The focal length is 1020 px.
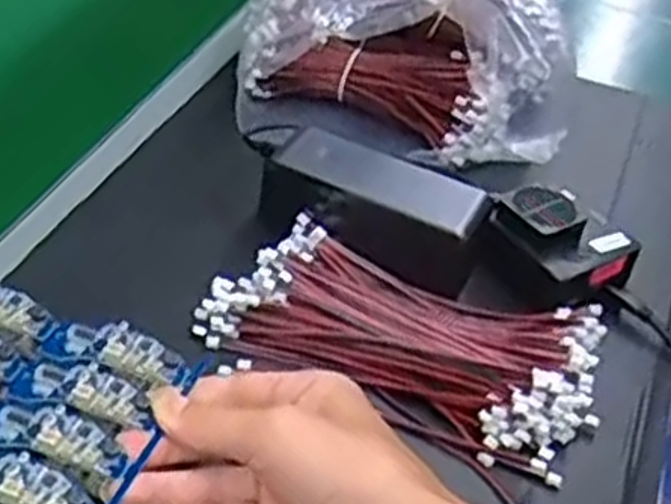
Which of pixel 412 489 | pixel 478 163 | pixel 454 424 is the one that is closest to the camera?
pixel 412 489

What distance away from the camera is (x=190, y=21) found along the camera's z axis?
1503 mm

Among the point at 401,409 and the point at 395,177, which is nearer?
the point at 401,409

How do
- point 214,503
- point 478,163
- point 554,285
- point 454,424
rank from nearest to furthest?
point 214,503 → point 454,424 → point 554,285 → point 478,163

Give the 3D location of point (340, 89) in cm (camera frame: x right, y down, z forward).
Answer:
(0.3, -11.8, 74.2)

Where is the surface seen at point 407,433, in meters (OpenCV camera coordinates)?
(0.037, 0.093, 0.527)

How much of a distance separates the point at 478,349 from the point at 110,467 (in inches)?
8.95

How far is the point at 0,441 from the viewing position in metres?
0.395

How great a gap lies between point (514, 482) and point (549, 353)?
0.075 metres

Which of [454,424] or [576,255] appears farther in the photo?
[576,255]

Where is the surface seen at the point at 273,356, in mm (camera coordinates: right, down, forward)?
(-33, 56, 547)

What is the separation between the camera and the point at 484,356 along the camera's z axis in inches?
21.41

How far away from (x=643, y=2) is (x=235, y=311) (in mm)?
747

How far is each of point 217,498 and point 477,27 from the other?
0.417 meters

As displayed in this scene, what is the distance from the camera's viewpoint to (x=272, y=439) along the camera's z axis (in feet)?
1.232

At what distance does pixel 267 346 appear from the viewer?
0.549m

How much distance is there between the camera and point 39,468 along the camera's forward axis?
1.267ft

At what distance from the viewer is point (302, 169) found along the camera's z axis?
599 mm

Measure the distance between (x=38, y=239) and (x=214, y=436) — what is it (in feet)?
0.920

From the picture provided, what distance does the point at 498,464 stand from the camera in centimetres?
51.3

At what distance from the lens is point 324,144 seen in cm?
61.9

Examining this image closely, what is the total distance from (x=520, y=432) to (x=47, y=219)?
1.025ft

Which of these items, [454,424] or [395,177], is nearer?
[454,424]
